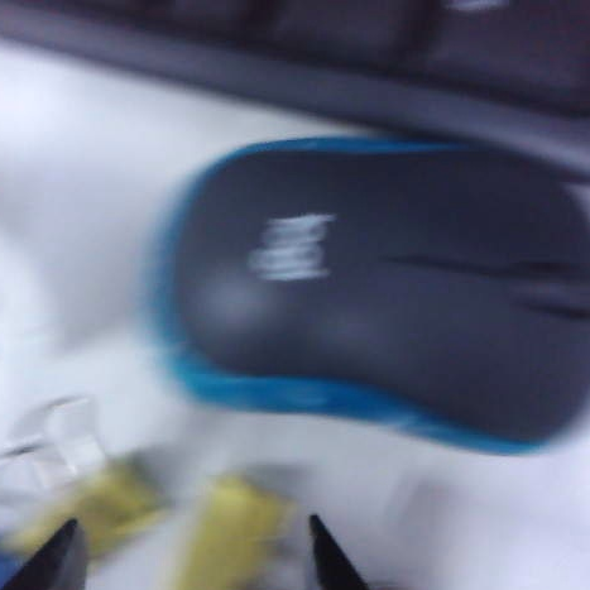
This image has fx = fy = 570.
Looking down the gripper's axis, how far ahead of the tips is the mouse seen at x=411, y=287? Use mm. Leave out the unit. 21
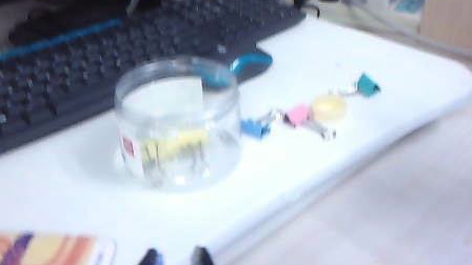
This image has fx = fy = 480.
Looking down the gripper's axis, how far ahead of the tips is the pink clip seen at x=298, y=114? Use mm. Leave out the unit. 303
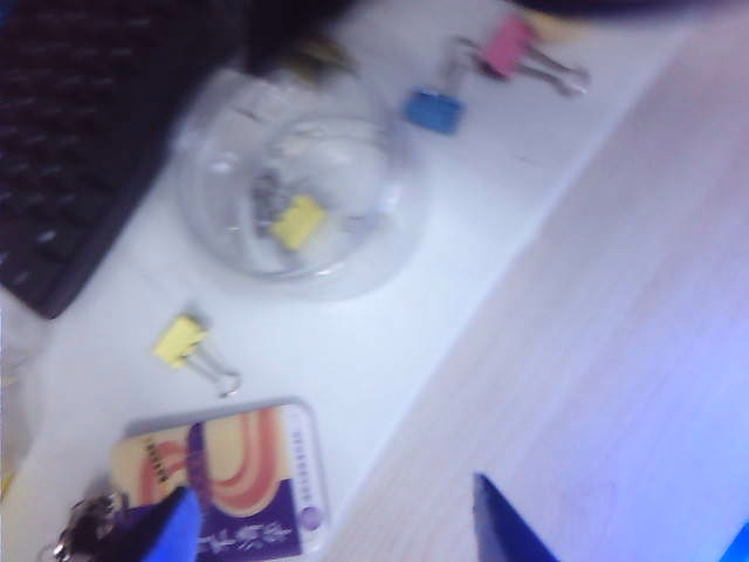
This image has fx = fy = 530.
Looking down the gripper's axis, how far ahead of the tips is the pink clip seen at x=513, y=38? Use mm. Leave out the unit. 215
